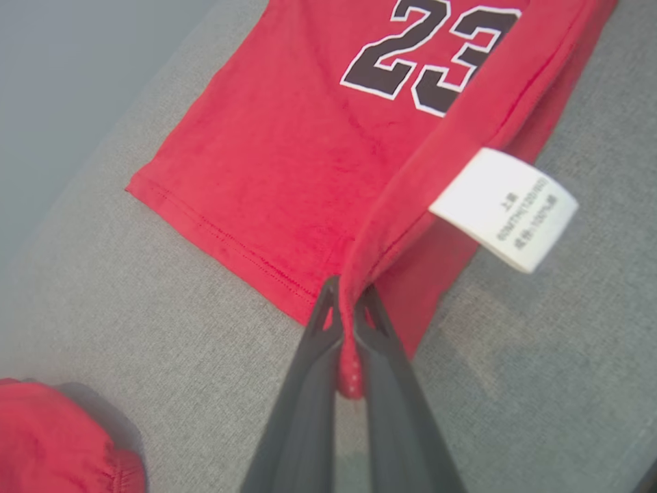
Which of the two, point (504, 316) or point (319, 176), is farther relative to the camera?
point (319, 176)

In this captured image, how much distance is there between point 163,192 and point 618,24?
0.298m

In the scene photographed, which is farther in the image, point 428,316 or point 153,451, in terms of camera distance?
point 153,451

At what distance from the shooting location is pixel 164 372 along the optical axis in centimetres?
20.1

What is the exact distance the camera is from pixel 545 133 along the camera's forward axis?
0.535 feet

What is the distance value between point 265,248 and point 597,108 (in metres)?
0.191

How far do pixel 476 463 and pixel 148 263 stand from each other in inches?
9.01

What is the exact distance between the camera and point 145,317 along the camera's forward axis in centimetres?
22.2

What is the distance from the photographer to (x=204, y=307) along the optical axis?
205mm

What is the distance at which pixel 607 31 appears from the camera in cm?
16.9

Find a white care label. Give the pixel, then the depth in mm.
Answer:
(505, 208), 86 mm

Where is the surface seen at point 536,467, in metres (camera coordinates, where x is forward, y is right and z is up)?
(0.129, 0.088, -0.094)

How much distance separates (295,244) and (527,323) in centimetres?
12.4

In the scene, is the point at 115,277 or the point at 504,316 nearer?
the point at 504,316

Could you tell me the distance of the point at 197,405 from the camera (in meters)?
0.186

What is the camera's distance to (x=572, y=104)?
6.43 inches

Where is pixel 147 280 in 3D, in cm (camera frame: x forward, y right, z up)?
(23.3, -12.1, -2.3)

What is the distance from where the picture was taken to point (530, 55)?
112 millimetres
